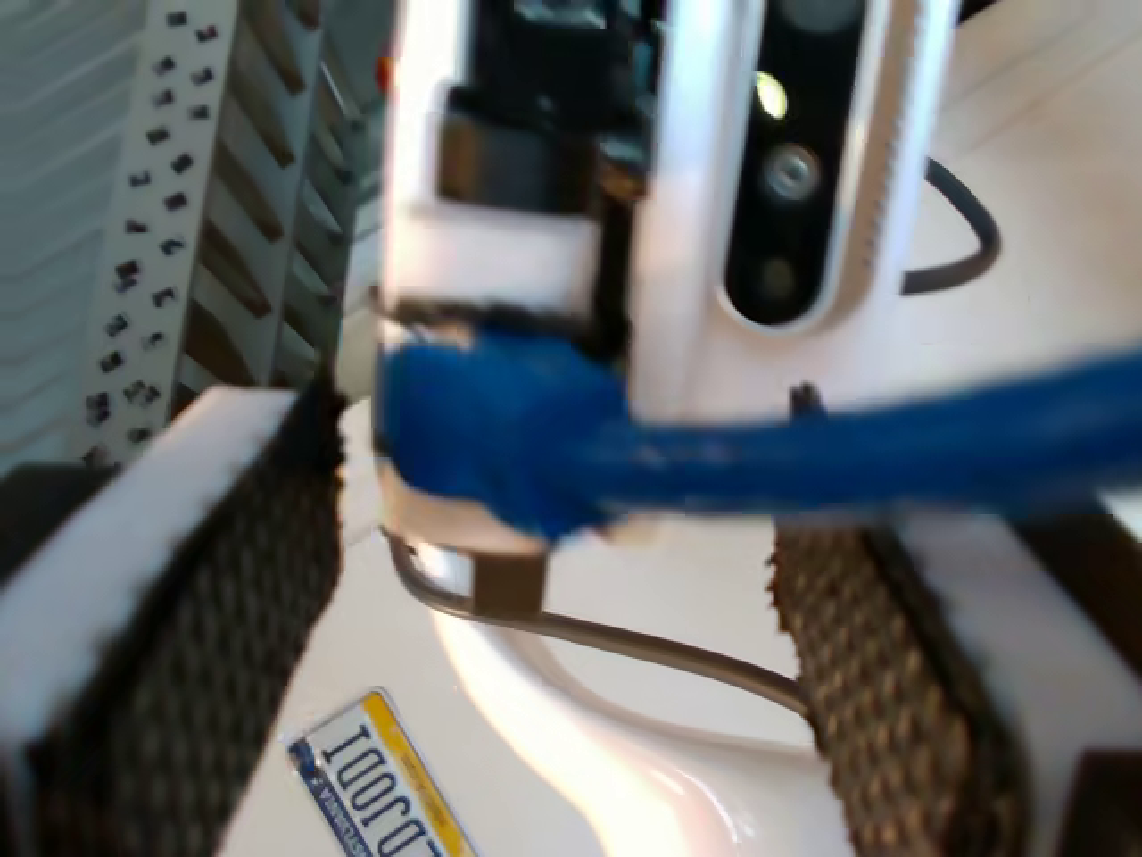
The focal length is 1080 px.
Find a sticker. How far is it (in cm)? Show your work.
Pixel: (384, 777)
Edges: (330, 825), (426, 770)
Size in pixels = sqrt((426 - 330)^2 + (825 - 770)^2) = 111 px
Real size: about 13.3 cm
Depth = focal length * real size / size in pixels = 1080 * 13.3 / 111 = 129.4 cm
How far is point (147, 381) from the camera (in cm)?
329.1
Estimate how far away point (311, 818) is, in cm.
130.9
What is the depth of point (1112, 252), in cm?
149.5
